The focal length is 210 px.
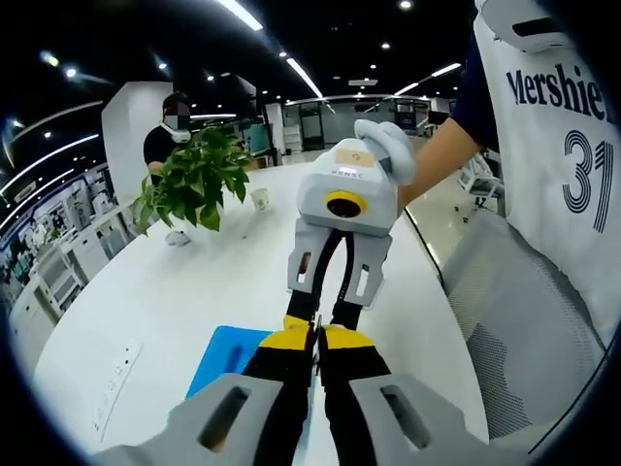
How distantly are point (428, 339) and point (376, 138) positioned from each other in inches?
11.04

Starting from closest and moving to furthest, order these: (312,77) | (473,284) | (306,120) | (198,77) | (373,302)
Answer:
(373,302), (473,284), (198,77), (312,77), (306,120)

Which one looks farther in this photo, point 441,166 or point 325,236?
point 441,166

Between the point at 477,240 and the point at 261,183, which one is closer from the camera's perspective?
the point at 477,240

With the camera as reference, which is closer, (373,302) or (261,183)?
(373,302)

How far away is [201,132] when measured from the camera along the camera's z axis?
1.512 ft

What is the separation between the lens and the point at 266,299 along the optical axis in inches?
14.47

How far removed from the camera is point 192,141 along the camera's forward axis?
46.2 cm

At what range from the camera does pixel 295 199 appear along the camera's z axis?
84.1 centimetres

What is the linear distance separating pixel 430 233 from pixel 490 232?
6.196ft

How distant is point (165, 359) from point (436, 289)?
0.51m

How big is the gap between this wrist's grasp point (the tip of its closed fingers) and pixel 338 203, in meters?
0.08

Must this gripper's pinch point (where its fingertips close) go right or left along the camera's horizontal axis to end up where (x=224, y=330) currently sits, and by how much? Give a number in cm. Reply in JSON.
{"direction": "left", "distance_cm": 13.2}

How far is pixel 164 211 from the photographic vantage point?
472 mm

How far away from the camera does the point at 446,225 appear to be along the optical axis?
1.97 meters

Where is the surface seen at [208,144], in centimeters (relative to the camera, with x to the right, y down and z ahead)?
(-30.2, -25.7, 48.4)

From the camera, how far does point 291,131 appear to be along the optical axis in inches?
213.47

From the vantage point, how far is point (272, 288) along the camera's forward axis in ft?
1.29

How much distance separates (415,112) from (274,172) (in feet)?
18.15

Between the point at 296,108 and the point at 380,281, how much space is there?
616.2 centimetres

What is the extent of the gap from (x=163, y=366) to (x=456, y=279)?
555 mm

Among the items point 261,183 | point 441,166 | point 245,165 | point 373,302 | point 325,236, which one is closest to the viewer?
point 373,302

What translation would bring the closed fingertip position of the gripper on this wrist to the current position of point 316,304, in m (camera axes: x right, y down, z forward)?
(-0.002, -0.002, 0.045)

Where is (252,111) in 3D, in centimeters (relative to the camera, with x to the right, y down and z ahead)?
(-58.4, -116.9, 162.1)

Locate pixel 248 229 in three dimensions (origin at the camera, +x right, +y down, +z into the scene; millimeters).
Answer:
(-214, -17, 644)

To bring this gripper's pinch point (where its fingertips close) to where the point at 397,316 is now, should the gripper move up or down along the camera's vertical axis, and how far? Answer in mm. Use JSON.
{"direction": "down", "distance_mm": 74}

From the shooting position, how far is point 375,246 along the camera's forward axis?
6.52 inches
